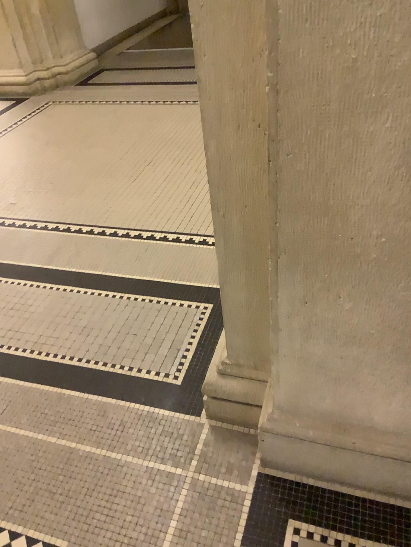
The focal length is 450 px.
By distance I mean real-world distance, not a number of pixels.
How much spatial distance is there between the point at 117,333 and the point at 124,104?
3.39 m

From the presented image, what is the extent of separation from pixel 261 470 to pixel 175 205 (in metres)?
1.81

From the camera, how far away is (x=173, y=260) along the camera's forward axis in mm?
2438

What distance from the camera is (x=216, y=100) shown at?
1.00 meters

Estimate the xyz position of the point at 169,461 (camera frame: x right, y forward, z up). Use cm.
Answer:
(-12, 154, -66)

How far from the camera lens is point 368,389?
1170 millimetres

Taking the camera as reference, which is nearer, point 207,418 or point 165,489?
point 165,489

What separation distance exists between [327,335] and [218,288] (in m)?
0.44

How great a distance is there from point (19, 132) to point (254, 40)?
4104mm

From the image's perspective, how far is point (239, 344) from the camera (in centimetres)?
145

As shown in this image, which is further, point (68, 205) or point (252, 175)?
point (68, 205)

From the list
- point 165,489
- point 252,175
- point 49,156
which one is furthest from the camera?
point 49,156

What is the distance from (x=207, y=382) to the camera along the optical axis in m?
1.55

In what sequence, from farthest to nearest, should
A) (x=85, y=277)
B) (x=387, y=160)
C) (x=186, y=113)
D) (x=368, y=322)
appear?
(x=186, y=113) > (x=85, y=277) > (x=368, y=322) > (x=387, y=160)

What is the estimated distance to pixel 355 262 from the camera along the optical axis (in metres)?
0.95

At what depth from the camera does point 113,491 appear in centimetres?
148

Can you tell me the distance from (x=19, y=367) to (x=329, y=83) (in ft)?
5.68

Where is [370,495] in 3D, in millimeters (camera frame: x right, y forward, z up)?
(503, 1381, -694)

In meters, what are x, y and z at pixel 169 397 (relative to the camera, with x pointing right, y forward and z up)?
(-0.14, 1.74, -0.50)

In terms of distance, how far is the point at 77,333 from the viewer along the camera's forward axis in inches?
81.9

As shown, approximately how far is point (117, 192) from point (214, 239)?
2015mm

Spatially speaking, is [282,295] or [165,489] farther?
[165,489]

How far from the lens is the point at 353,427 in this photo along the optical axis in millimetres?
1269
